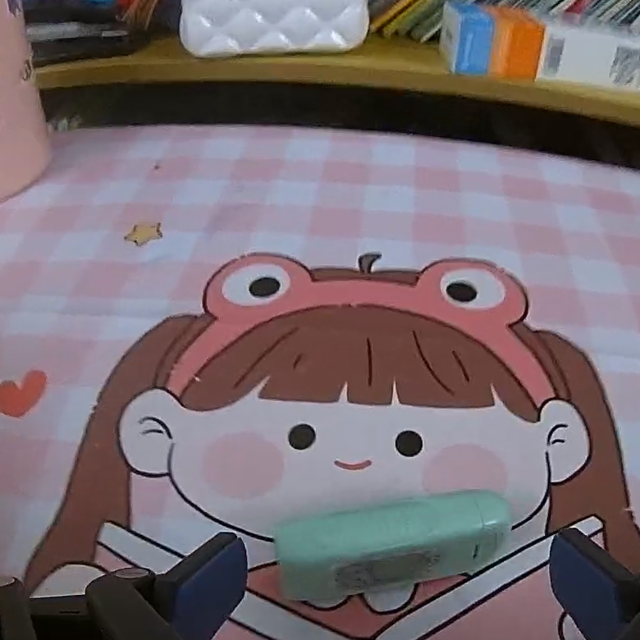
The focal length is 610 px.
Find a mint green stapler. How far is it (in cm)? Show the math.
Pixel: (393, 546)
Edges: (281, 569), (511, 518)
Size in pixels = √((511 − 281)² + (569 − 518)²) = 236 px
True size ≈ 6.7 cm
Depth = focal length × true size ÷ size in pixels = 610 × 6.7 ÷ 236 = 17.3 cm
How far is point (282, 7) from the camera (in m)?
0.331
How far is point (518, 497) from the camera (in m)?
0.202
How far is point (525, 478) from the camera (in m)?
0.208
